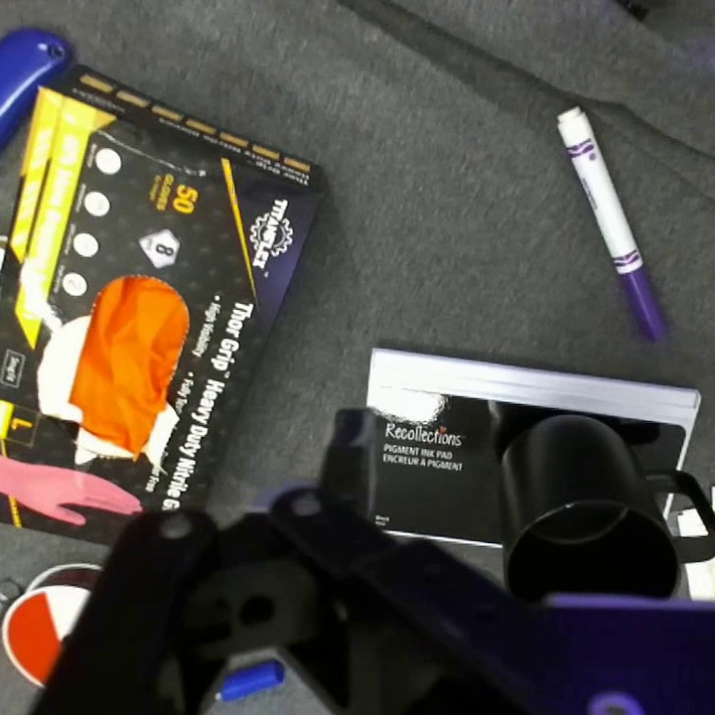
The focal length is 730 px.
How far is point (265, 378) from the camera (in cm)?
44.6
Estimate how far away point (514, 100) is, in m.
0.382
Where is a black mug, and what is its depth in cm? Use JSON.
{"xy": [587, 539], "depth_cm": 41.8}
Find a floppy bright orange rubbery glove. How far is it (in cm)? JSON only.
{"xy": [137, 331], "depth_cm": 35.8}
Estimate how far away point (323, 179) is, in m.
0.388
